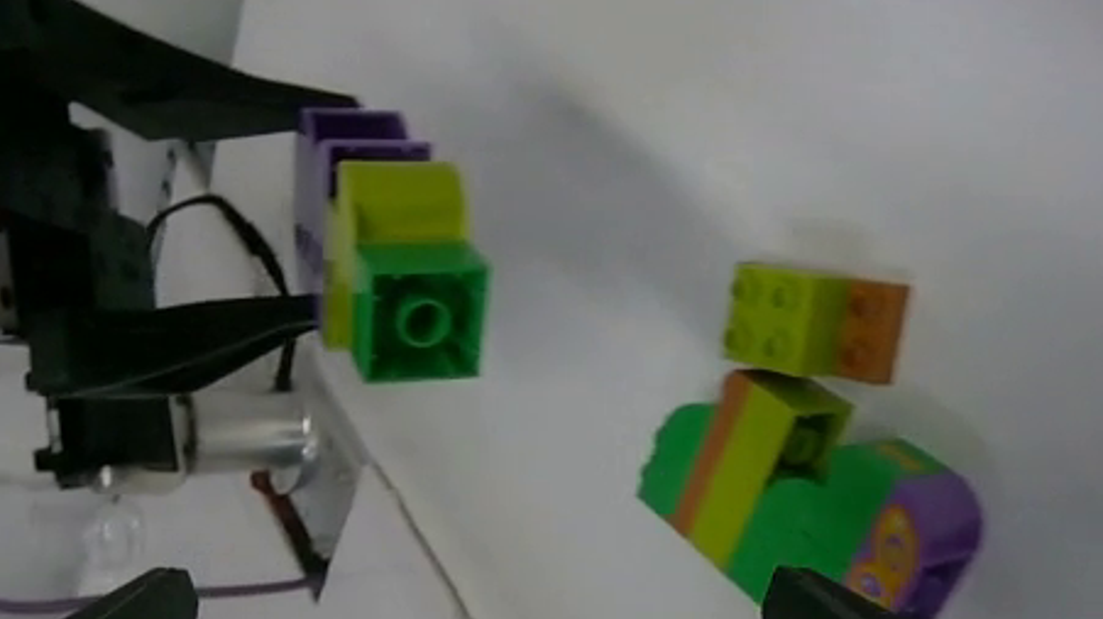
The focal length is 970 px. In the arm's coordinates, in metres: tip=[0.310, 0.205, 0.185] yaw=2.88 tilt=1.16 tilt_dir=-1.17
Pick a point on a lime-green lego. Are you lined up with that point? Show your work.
Lime-green lego: pixel (786, 311)
Going straight down, the gripper lands at: (1069, 502)
Gap right in the picture ≈ -0.072 m
Gap up in the picture ≈ 0.056 m
Picture right, in the arm's axes = (cos(yaw), sin(yaw)) = (cos(2.88), sin(2.88)) = (-0.966, 0.259)
Picture up, in the arm's axes = (-sin(yaw), cos(yaw)) = (-0.259, -0.966)
Move = gap right · picture right + gap up · picture up = -0.072 · (-0.966, 0.259) + 0.056 · (-0.259, -0.966) = (0.055, -0.073) m
New position = tip + move = (0.310, 0.205) + (0.055, -0.073) = (0.365, 0.132) m
Distance to move = √(0.055² + (-0.073)²) = 0.091 m
Lined up (within 0.02 m)? 0.091 ≥ 0.02, so no
